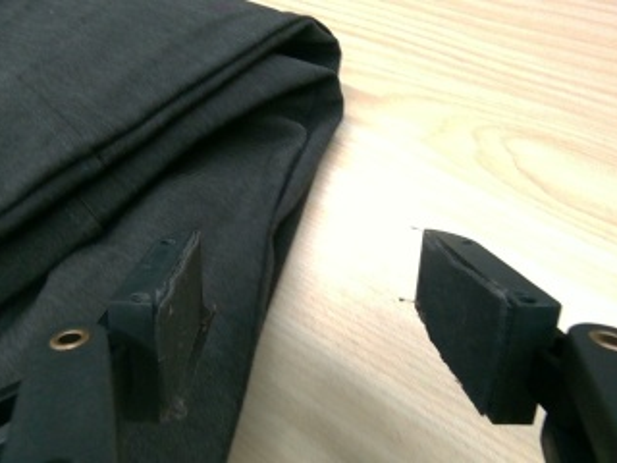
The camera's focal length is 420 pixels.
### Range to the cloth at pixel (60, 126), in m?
0.128 m.

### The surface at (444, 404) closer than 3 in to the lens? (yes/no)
No.

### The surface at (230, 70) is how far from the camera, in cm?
14.7 cm.

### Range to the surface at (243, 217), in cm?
13.7 cm.

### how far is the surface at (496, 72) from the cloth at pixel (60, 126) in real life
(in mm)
185 mm.

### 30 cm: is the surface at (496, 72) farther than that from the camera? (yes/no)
No.

